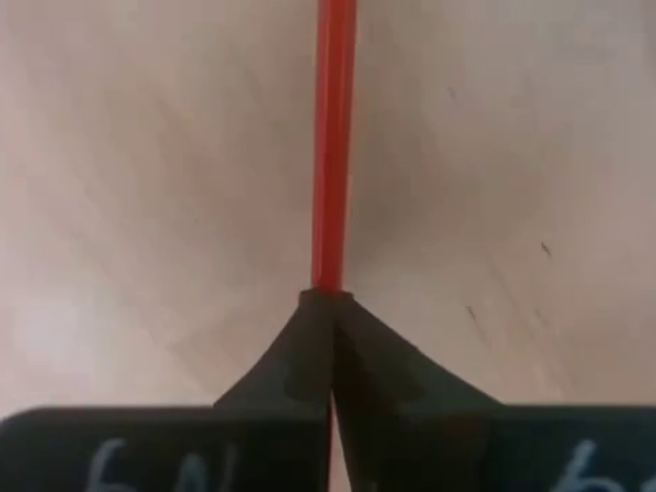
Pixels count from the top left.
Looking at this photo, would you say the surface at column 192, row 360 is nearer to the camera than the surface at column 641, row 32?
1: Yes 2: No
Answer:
2: No
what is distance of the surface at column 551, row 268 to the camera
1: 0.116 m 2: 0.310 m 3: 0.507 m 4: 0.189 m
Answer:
1: 0.116 m
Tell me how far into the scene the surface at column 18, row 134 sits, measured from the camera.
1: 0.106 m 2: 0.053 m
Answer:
1: 0.106 m
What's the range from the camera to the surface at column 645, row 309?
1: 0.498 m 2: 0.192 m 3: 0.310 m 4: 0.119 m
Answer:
4: 0.119 m
